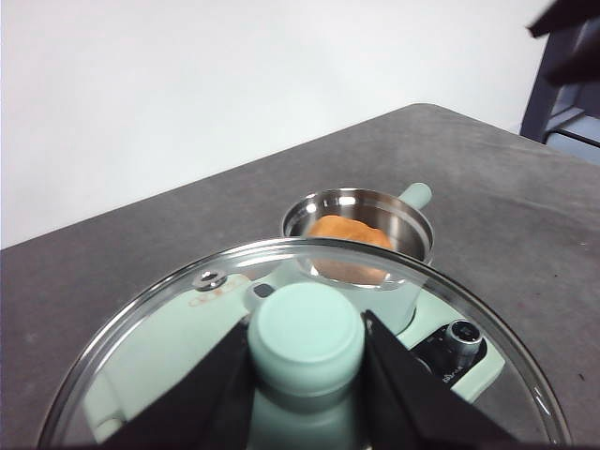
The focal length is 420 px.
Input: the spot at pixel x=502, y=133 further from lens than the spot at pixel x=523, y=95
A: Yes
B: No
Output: B
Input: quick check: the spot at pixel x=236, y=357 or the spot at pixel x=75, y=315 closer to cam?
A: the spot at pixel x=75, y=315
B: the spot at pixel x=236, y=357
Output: B
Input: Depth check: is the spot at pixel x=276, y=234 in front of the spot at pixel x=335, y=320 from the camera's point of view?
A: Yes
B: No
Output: B
